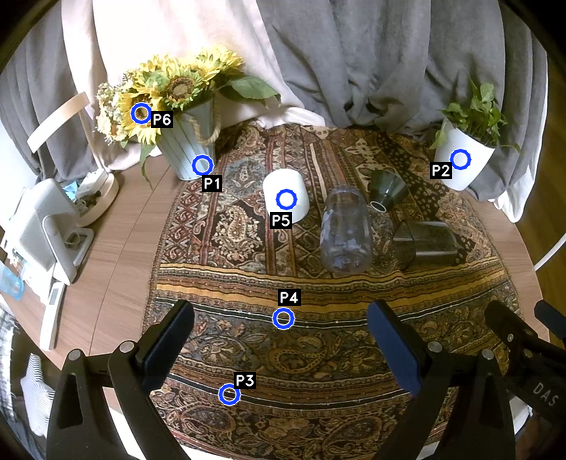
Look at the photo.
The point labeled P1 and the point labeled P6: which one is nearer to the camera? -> The point labeled P6.
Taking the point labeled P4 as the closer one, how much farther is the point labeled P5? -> About 4.6 cm.
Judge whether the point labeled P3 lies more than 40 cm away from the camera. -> No.
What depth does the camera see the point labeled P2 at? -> About 32.6 cm.
